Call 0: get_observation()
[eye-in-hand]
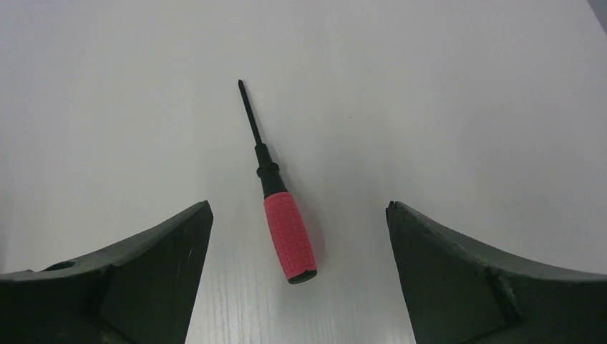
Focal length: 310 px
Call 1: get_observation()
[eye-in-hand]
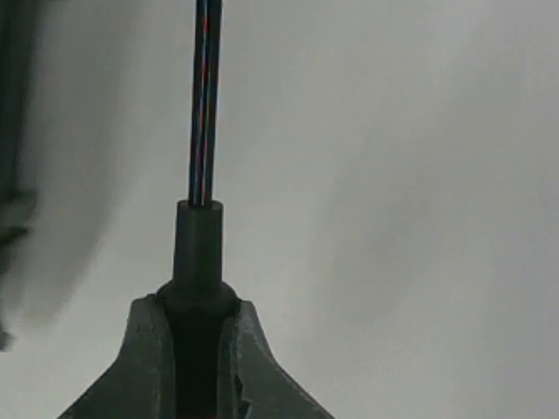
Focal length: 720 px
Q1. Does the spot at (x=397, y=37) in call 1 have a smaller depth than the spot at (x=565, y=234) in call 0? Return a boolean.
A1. False

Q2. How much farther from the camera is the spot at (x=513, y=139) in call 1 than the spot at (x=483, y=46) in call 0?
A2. 3.9 inches

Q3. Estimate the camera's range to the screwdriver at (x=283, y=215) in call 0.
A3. Roughly 7.4 inches

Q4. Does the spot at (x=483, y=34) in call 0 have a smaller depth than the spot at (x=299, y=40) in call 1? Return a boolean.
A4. True

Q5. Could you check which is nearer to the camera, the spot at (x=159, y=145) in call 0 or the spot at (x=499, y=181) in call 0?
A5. The spot at (x=499, y=181) in call 0

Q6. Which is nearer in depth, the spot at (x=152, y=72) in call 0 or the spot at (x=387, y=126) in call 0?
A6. The spot at (x=387, y=126) in call 0

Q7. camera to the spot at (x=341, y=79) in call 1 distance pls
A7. Roughly 12.2 inches

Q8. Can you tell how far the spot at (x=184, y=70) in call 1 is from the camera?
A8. Roughly 11.9 inches

